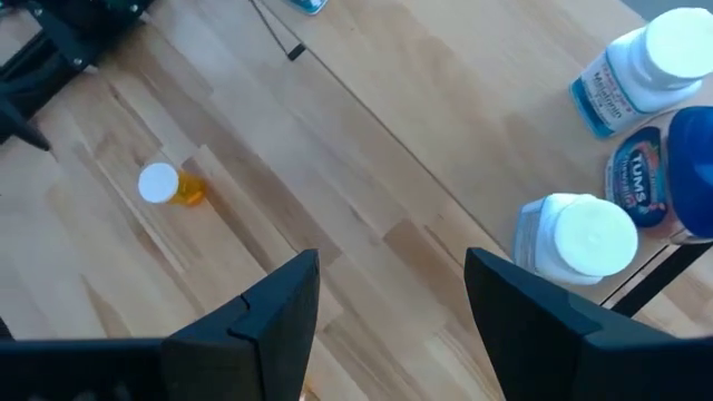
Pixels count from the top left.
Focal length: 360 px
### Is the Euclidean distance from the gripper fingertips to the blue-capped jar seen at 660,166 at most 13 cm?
Nope.

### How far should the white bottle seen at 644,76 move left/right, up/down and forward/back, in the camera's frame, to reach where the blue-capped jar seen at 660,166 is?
0.9 cm right, then 4.9 cm down, then 0.0 cm forward.

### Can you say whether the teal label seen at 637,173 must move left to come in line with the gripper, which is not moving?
Yep.

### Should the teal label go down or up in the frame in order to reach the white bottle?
Up.

